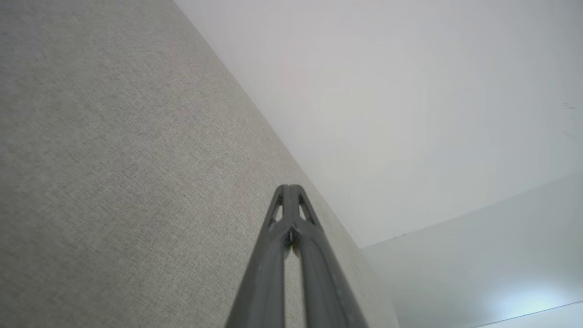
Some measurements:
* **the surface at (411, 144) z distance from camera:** 64.1 cm
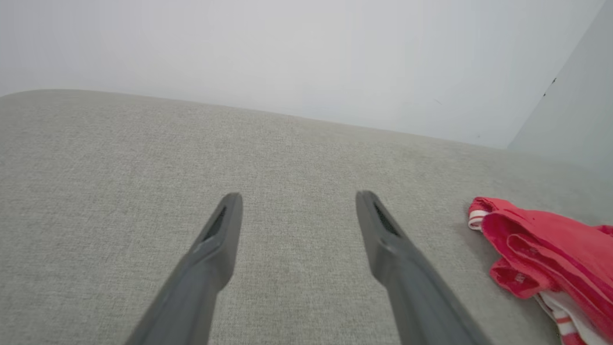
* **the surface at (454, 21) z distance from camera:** 55.6 cm
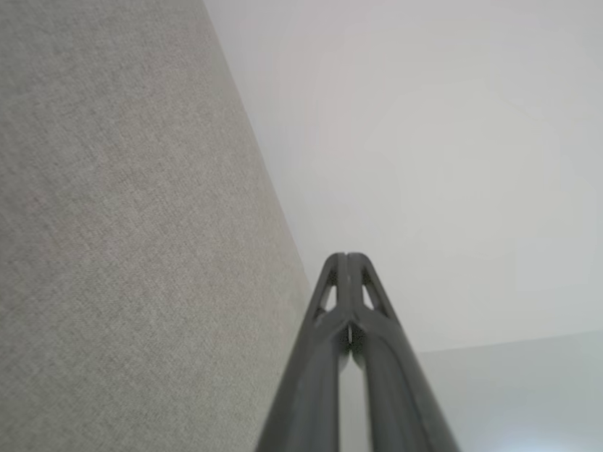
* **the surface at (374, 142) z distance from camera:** 57.7 cm
